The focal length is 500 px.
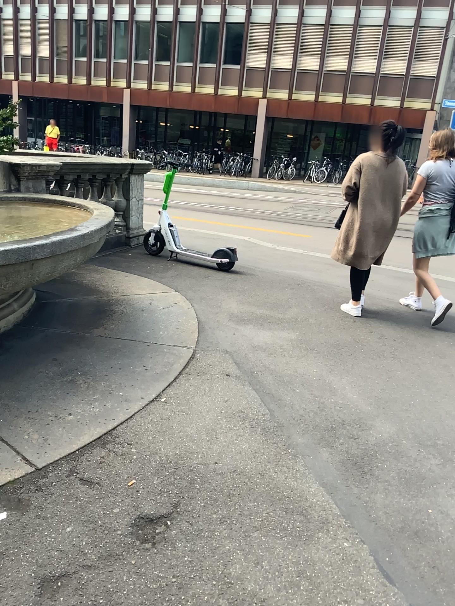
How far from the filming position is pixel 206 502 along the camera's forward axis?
209 cm

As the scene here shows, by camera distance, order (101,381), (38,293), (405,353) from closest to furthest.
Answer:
(101,381) < (405,353) < (38,293)

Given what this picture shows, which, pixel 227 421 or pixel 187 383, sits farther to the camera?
pixel 187 383

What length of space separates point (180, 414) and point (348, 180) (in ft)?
8.46

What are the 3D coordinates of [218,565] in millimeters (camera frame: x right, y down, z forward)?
(-30, 948, 1771)

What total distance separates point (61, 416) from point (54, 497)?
1.96 feet

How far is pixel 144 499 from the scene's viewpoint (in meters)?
2.07

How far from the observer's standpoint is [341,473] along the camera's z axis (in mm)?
2346

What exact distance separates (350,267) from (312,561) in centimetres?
300

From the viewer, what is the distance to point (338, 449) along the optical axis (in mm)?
2527

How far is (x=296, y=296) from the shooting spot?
16.3ft

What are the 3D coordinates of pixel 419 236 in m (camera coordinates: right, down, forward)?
(1.69, -0.52, 4.41)

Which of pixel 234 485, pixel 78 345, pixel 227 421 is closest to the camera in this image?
pixel 234 485

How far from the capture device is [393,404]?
3.02m

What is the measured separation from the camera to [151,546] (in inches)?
72.2

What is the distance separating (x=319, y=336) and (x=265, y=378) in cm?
95

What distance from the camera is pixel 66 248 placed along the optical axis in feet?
9.82

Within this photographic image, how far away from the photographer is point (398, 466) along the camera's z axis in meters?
2.42

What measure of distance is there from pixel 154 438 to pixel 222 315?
1.90m

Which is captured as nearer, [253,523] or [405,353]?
[253,523]

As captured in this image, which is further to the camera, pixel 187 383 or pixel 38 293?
pixel 38 293

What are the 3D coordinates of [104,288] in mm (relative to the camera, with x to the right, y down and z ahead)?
(-1134, -70, 4672)

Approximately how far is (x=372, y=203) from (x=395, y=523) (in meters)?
2.83
